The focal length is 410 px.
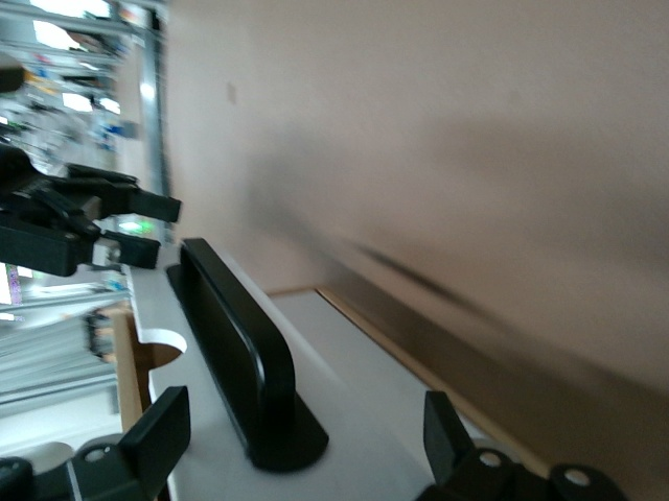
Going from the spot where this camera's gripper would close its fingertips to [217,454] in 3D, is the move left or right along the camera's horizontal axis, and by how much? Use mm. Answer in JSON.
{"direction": "left", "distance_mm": 34}

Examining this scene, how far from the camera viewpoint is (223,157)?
71.3 centimetres

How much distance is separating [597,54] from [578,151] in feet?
0.141

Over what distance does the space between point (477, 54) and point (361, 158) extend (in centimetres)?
13.4

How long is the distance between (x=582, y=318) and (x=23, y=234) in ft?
1.165

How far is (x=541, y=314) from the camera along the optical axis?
21.9 centimetres

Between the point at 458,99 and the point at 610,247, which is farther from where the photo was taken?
the point at 458,99

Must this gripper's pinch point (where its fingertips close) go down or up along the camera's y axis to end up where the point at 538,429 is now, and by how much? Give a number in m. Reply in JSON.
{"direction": "down", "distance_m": 0.041}

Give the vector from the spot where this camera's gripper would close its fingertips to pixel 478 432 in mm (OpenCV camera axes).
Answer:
(96, 50, 80)

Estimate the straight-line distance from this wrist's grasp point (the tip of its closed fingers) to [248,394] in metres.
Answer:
0.032

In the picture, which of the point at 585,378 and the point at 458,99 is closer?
the point at 585,378

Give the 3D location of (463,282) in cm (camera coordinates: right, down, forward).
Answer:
(8.3, 2.0, 26.5)

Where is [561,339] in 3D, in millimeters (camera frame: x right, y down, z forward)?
(118, 46, 210)

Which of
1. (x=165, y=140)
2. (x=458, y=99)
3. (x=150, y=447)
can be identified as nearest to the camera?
(x=150, y=447)

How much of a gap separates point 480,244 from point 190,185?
2.784 ft

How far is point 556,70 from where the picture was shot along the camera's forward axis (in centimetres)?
19.9

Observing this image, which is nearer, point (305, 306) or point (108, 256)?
point (108, 256)

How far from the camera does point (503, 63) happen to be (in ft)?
0.736

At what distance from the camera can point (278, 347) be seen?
16.9 cm

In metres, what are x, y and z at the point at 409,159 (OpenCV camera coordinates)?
(0.053, -0.069, 0.298)

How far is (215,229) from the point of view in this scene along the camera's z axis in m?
0.799

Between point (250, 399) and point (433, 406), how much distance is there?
82 millimetres

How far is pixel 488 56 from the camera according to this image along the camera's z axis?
232 mm

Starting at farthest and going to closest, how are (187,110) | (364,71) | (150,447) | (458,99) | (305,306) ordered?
(187,110) > (305,306) > (364,71) > (458,99) > (150,447)

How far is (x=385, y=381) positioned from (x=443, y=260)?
94 millimetres

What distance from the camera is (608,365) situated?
19.1cm

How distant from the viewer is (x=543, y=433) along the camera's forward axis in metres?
0.225
